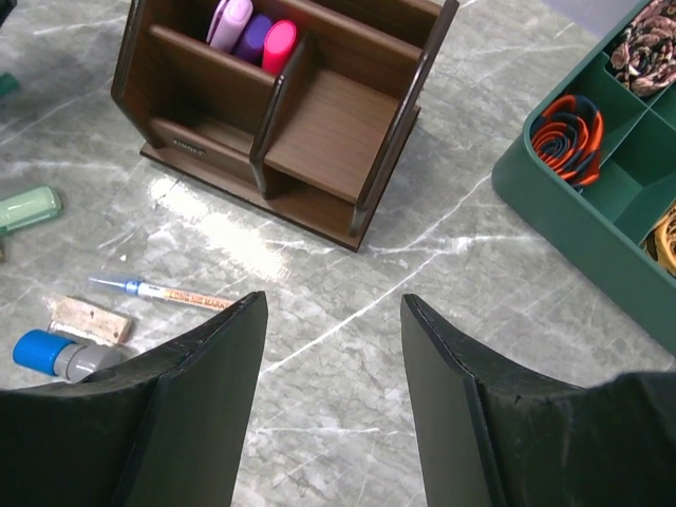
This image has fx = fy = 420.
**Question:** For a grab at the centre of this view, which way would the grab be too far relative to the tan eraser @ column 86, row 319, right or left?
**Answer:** Right

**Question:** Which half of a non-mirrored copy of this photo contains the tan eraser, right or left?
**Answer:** Left

